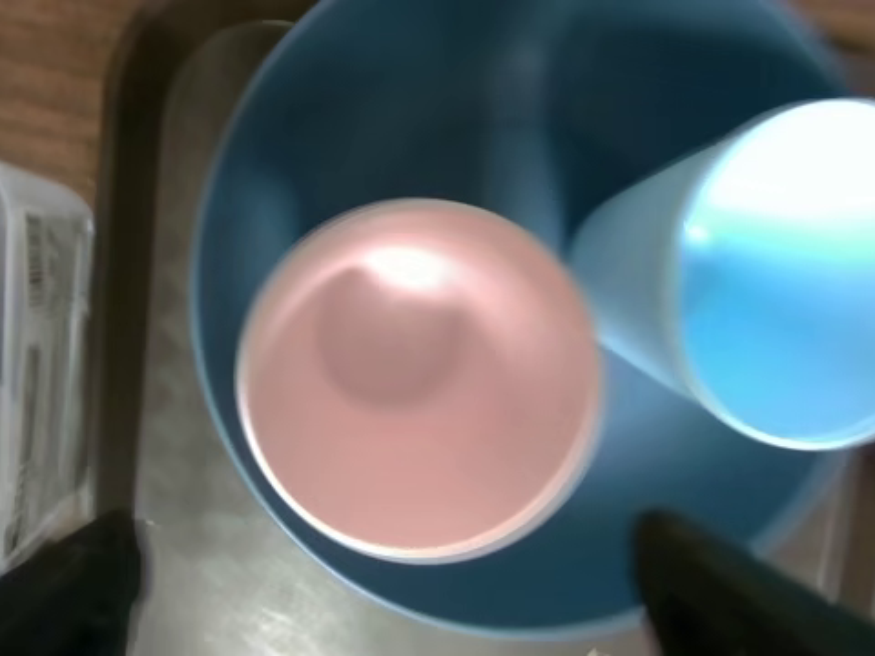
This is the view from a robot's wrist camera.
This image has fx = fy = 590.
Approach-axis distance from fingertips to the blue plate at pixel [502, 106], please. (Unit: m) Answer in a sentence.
The forward distance from the fingertips along the tool axis to the blue plate at pixel [502, 106] is 0.146 m.

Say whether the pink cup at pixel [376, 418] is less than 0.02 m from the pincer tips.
No.

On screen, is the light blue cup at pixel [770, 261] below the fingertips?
No.

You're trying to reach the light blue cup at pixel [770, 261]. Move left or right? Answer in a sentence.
Aligning the TCP with the light blue cup at pixel [770, 261] requires a shift to the right.

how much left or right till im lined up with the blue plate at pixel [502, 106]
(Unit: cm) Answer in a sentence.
To line the gripper up with the blue plate at pixel [502, 106], it needs to move 4.1 cm to the right.

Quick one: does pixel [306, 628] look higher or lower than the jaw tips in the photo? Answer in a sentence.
Pixel [306, 628] is lower in the photo.

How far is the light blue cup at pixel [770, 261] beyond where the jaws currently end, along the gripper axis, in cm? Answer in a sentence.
In the pointing direction, the distance still to close between the jaws and the light blue cup at pixel [770, 261] is 9.2 cm.

